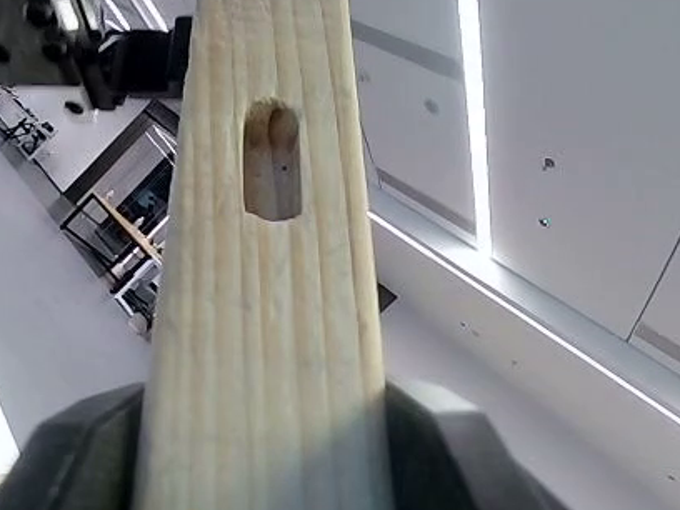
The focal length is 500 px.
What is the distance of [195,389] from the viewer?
79 mm

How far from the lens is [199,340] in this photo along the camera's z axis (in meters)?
0.084

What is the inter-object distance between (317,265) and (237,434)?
3.5cm

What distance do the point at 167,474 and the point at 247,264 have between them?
40 millimetres

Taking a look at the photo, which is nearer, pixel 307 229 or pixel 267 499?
pixel 267 499

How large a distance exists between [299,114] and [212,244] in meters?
0.038

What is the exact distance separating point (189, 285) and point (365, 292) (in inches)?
1.28

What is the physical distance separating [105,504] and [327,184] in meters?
0.071

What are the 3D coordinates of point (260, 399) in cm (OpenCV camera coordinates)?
(-1.3, 2.4, 8.0)

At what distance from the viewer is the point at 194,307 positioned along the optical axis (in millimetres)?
87

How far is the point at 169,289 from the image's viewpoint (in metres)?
0.089

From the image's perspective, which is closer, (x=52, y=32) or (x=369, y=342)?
(x=369, y=342)

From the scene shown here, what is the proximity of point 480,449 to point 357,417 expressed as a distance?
0.021 m

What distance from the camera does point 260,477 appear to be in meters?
0.073

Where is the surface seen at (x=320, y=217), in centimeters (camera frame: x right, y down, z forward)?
(-0.4, -0.7, 10.2)

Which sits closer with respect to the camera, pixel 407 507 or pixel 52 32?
pixel 407 507

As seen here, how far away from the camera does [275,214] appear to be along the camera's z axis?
10.9 centimetres

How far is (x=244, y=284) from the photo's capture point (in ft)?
0.299

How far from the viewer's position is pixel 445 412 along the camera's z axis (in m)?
0.074

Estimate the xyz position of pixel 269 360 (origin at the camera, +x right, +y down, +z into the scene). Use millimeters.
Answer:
(-12, 18, 84)

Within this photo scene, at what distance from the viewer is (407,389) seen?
0.276 feet

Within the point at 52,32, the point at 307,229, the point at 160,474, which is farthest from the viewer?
the point at 52,32

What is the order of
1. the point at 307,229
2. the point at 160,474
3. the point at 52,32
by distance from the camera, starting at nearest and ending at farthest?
1. the point at 160,474
2. the point at 307,229
3. the point at 52,32
